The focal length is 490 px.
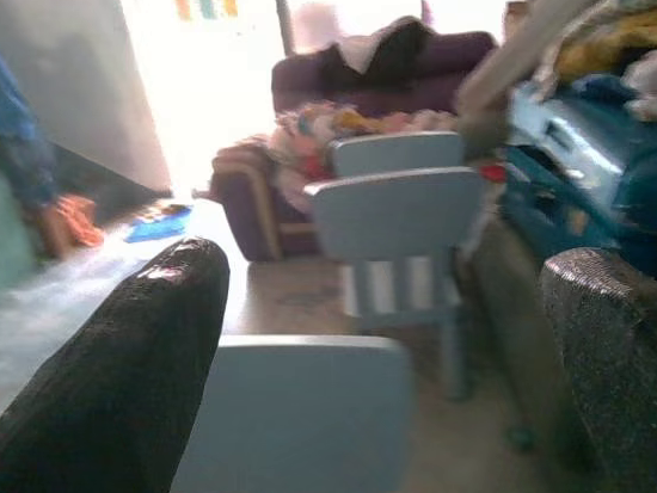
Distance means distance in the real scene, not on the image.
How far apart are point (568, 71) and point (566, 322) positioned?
1.062m

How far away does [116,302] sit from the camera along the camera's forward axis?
0.238 ft

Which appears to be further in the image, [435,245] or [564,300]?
[435,245]

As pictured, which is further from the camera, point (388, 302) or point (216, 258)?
point (388, 302)

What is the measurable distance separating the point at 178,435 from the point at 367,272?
1.089 metres

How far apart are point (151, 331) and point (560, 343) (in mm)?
74

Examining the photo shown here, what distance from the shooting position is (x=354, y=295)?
120.8cm

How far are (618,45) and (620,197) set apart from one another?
0.406 metres

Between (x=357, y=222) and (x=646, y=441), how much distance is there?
3.327ft

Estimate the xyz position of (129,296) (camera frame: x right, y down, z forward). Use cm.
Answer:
(-3.0, 0.7, 7.3)

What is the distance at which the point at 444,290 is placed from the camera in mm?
1189

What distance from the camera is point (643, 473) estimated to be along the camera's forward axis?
69 millimetres

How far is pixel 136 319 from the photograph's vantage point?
7.0 cm

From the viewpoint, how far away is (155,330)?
70 millimetres

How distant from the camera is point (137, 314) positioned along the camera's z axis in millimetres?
70

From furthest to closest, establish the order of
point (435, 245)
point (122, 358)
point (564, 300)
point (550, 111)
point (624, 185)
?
point (435, 245) > point (550, 111) > point (624, 185) > point (564, 300) > point (122, 358)

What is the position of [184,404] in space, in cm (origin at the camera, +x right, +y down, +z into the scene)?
(-2.3, 2.5, 7.9)

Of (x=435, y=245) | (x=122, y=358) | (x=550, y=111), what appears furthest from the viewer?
(x=435, y=245)

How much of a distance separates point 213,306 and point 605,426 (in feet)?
0.227

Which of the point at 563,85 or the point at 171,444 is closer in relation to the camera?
the point at 171,444

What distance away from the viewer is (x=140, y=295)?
0.073 meters

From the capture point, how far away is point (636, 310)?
2.77 inches

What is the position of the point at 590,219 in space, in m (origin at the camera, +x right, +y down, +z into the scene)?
(0.405, -0.043, 0.729)
